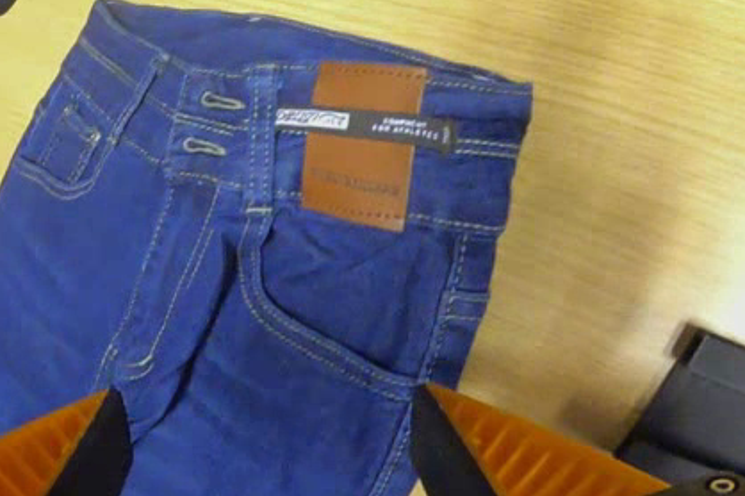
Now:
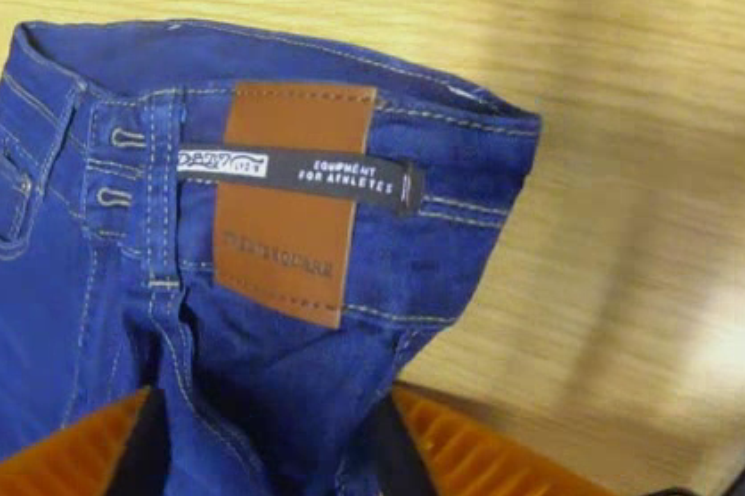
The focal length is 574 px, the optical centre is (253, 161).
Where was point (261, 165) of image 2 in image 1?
[343, 120]
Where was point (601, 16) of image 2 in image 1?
[574, 46]
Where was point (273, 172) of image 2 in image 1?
[352, 125]
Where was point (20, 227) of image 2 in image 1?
[83, 172]
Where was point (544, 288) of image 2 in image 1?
[515, 226]
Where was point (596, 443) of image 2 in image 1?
[549, 344]
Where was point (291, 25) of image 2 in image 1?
[347, 30]
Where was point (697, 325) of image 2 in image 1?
[623, 259]
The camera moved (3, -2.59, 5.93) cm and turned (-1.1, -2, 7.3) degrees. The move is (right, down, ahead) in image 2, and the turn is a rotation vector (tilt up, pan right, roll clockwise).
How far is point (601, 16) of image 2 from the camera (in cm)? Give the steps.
Same point in image 1: (574, 46)
Lens distortion: too large to triangulate
Estimated depth ≈ 12.9 cm
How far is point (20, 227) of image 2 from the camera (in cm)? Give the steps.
Same point in image 1: (83, 172)
Lens distortion: too large to triangulate
Estimated depth ≈ 27.1 cm
